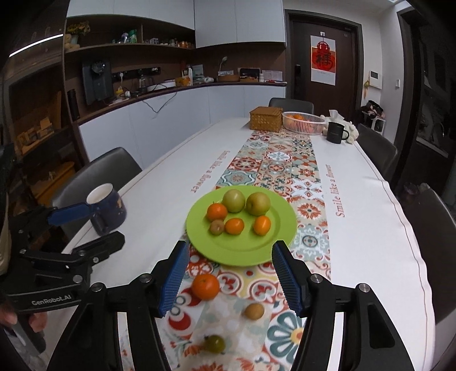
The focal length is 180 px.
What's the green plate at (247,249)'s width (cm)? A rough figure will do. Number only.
21
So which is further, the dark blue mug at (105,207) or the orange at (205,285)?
dark blue mug
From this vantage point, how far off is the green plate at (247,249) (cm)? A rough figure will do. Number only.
30
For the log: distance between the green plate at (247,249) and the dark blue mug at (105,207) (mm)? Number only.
308
